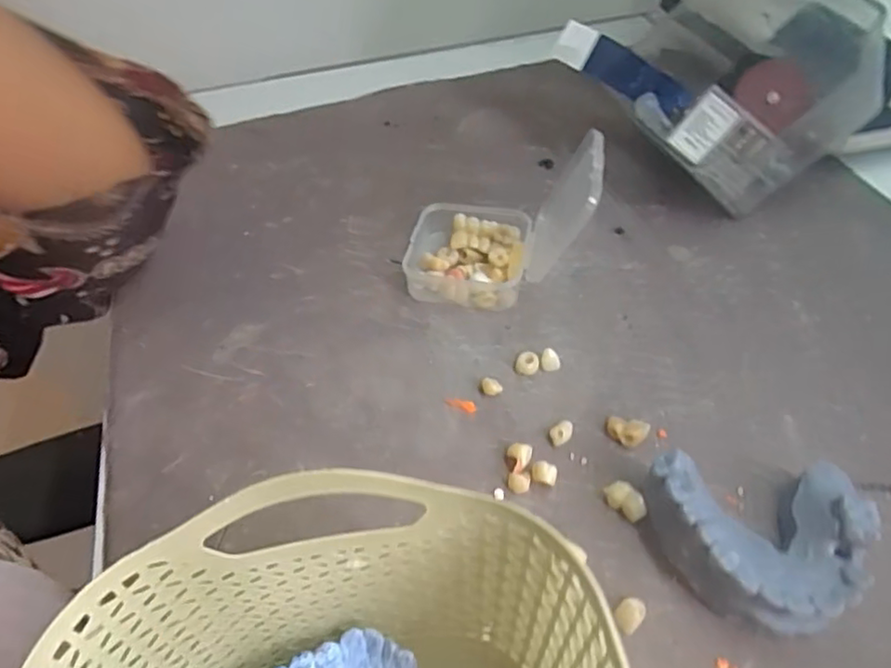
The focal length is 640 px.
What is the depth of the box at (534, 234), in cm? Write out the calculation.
Opposite edges: (406, 283), (602, 190)
True span ≈ 9.9 cm
Span in pixels = sqrt((602 - 406)^2 + (283 - 190)^2) = 217 px
Depth = focal length * true span / span in pixels = 640 * 9.9 / 217 = 29.2 cm
